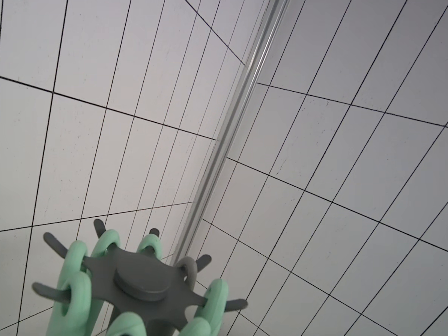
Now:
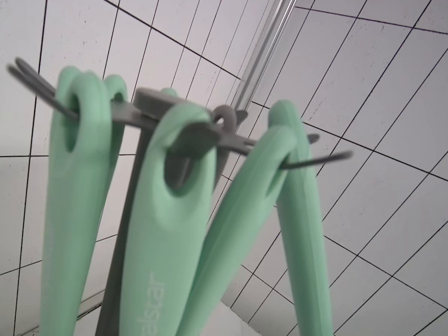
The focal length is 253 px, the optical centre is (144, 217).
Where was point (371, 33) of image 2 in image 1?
[319, 107]
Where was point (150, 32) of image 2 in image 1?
[133, 120]
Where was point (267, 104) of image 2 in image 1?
[240, 160]
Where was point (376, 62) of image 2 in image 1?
[325, 130]
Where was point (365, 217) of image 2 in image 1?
[332, 260]
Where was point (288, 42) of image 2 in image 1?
[253, 111]
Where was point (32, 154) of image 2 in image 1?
[33, 225]
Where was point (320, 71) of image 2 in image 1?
[281, 135]
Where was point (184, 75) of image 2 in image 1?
[164, 146]
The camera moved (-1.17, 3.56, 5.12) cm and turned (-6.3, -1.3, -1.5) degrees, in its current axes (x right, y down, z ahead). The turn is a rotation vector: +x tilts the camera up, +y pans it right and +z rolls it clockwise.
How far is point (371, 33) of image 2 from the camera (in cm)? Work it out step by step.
In image 1: (319, 107)
Lens distortion: small, but non-square pixels can throw off triangulation
Depth ≈ 41.0 cm
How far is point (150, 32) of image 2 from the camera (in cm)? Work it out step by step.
In image 1: (133, 120)
Lens distortion: small, but non-square pixels can throw off triangulation
Depth ≈ 31.3 cm
